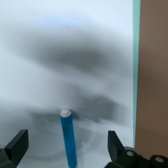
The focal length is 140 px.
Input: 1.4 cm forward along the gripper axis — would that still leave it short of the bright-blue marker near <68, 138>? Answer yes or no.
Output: yes
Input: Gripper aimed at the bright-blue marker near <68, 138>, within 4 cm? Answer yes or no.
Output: yes
